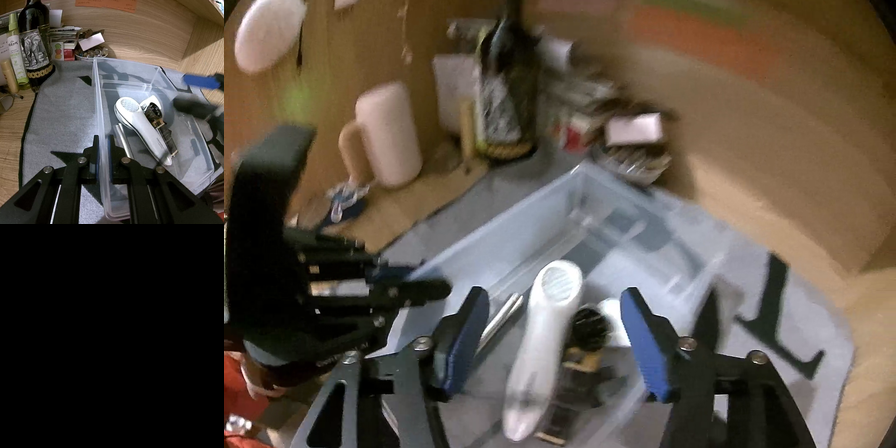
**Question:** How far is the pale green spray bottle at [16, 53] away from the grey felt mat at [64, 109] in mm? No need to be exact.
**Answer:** 186 mm

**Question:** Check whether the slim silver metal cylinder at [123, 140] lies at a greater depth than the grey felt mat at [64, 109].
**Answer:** nope

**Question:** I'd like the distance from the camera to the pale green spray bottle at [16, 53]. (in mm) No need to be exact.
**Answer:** 157 mm

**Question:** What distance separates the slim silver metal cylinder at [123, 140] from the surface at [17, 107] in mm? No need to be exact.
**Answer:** 252 mm

